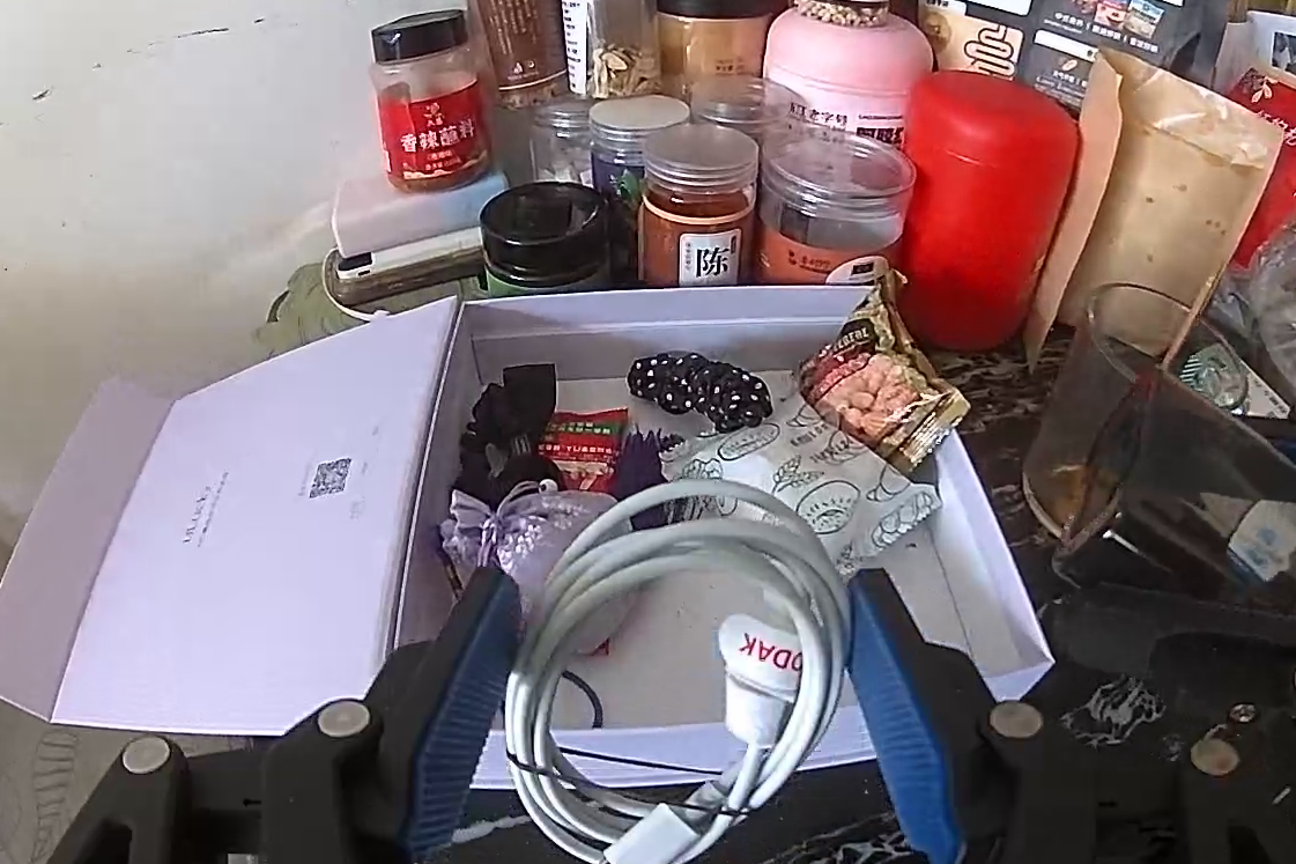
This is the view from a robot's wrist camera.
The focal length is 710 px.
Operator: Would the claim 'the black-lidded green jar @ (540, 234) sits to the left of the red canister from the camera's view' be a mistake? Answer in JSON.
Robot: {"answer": "no"}
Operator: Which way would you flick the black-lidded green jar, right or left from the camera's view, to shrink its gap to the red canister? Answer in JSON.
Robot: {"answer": "right"}
